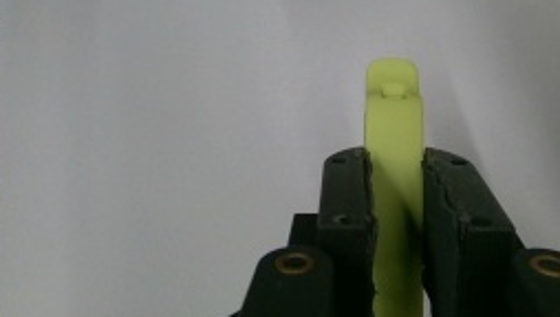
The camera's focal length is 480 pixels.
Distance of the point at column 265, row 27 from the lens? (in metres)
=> 0.188 metres
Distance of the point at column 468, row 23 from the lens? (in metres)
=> 0.166 metres
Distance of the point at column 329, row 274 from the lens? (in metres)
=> 0.065 metres
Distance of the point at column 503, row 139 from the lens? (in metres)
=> 0.148 metres
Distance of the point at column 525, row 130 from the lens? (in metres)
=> 0.147 metres
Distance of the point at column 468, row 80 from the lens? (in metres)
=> 0.158 metres
